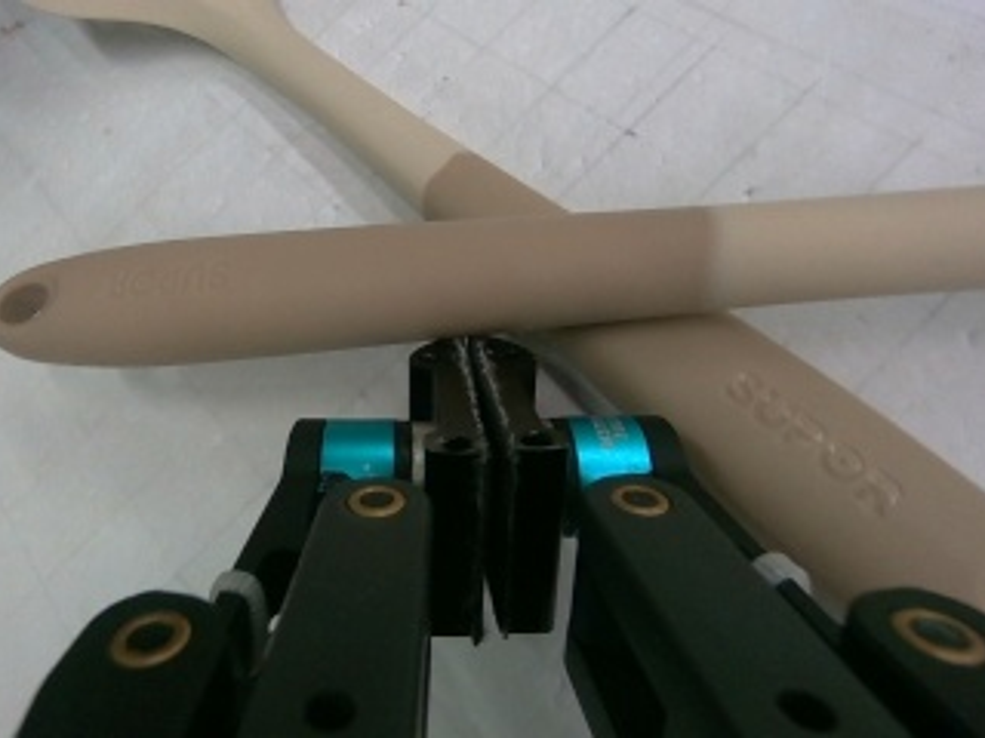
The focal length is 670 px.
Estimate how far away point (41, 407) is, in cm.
14.9
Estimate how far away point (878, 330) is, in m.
0.102
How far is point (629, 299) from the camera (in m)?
0.088
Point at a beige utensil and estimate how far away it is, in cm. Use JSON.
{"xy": [207, 299], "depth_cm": 10.8}
